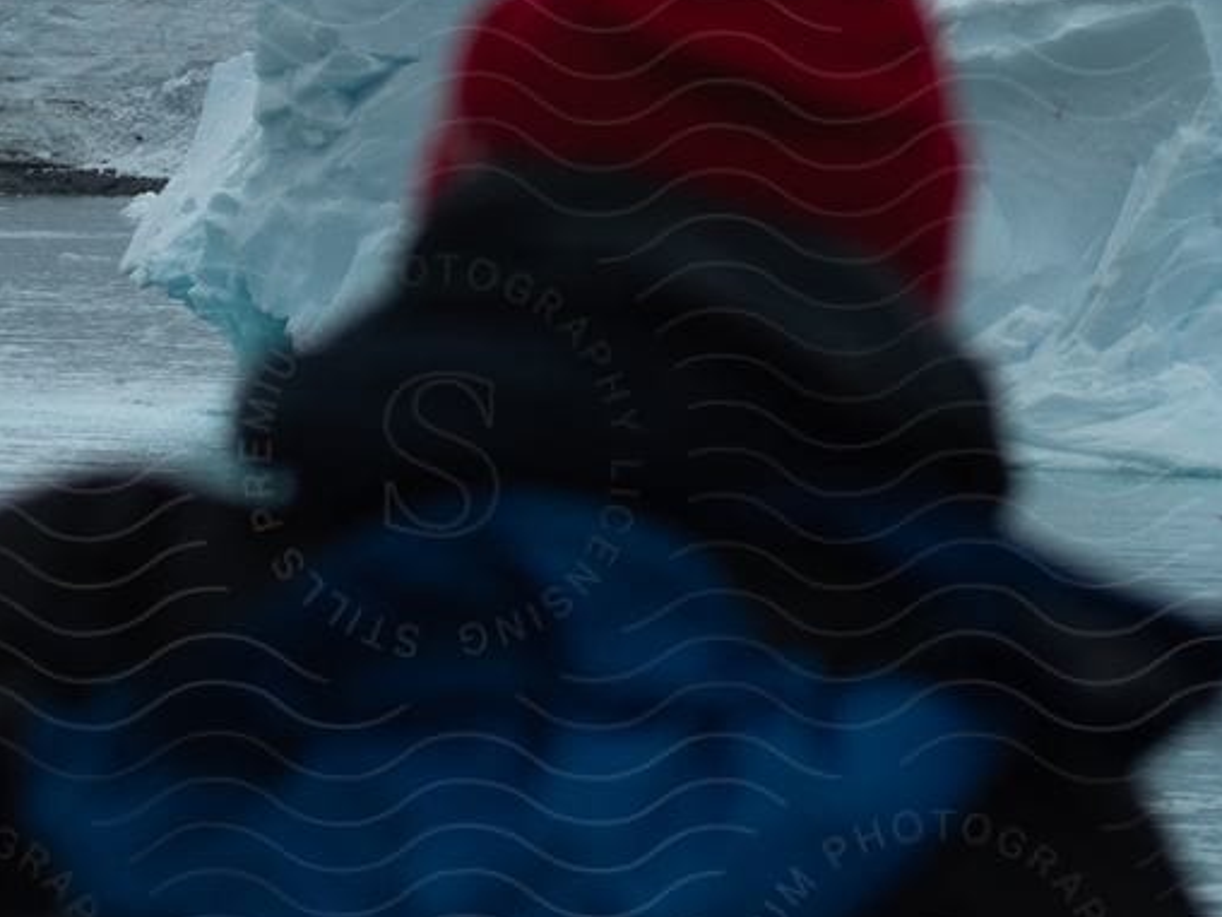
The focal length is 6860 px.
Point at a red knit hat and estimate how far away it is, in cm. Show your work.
Pixel: (725, 66)
Edge pixels: (484, 10), (956, 121)
Apparent size = sqrt((956 - 484)^2 + (121 - 10)^2) = 485 px
Physical size ≈ 20.8 cm
Depth = focal length * physical size / apparent size = 6860 * 20.8 / 485 = 294.2 cm
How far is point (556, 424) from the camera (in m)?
2.816
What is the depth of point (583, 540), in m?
2.801
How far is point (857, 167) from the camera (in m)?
2.924
